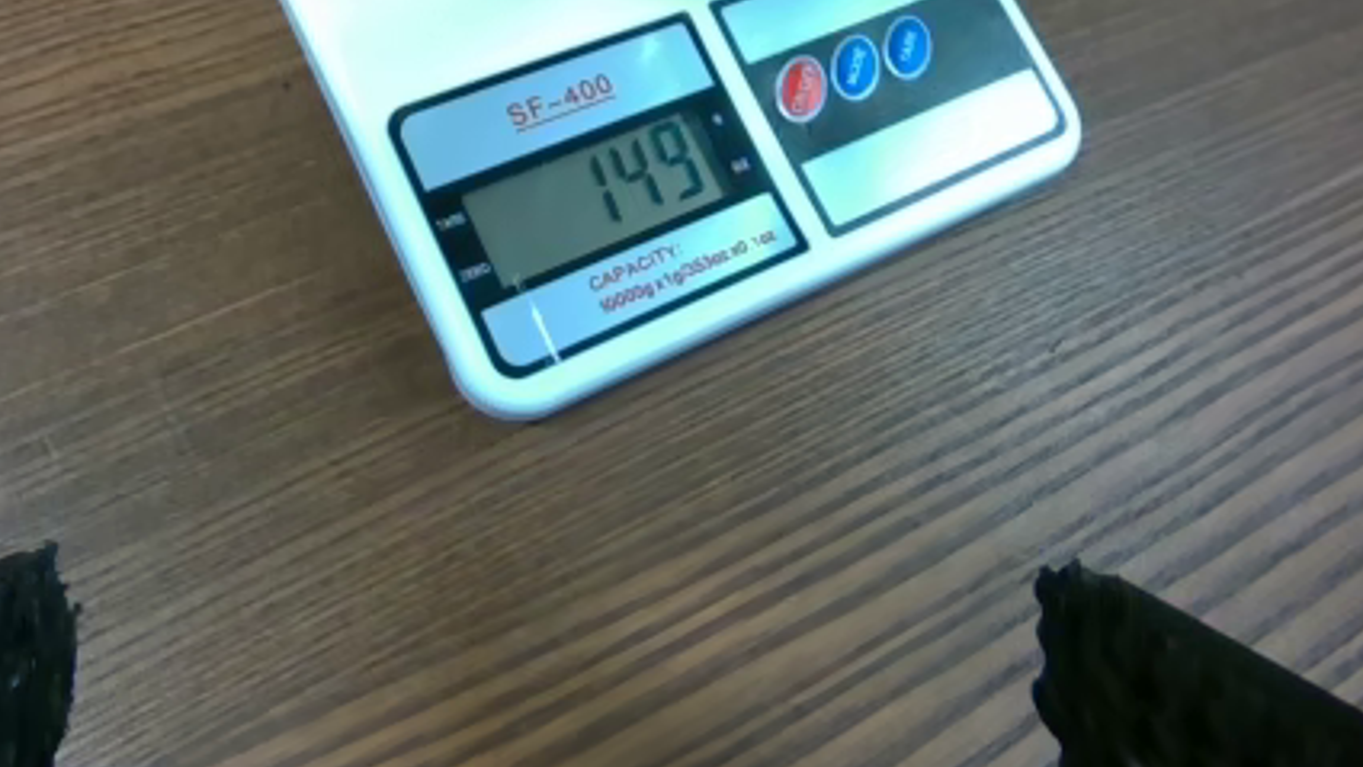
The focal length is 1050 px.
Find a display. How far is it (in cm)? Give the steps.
Pixel: (617, 187)
Edge pixels: (486, 242), (711, 149)
Apparent size = sqrt((711 - 486)**2 + (242 - 149)**2) = 243 px
Physical size ~ 4.9 cm
Distance = focal length * physical size / apparent size = 1050 * 4.9 / 243 = 21.2 cm
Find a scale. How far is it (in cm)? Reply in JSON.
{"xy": [687, 75], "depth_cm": 21.2}
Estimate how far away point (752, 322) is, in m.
0.216
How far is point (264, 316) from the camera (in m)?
0.198
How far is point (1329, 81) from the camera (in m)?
0.275
